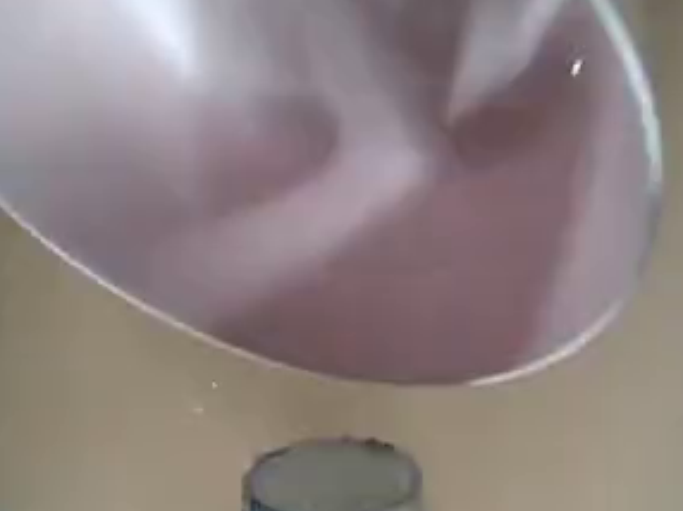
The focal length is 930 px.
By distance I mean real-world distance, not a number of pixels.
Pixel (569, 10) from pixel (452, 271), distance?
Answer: 62 millimetres.
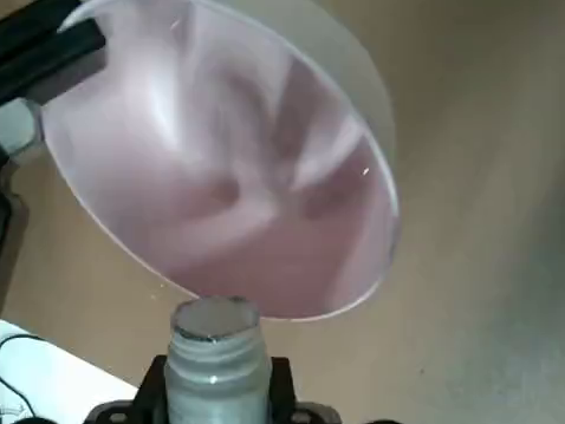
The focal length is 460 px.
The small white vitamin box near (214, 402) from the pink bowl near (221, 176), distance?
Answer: 116 millimetres.
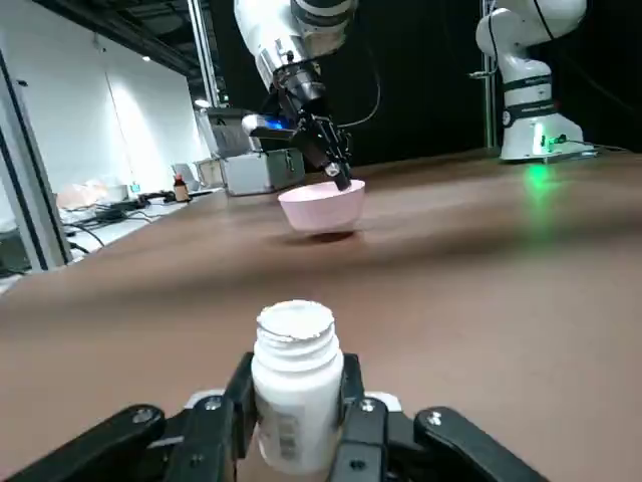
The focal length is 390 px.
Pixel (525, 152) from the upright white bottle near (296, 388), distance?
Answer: 1071 millimetres.
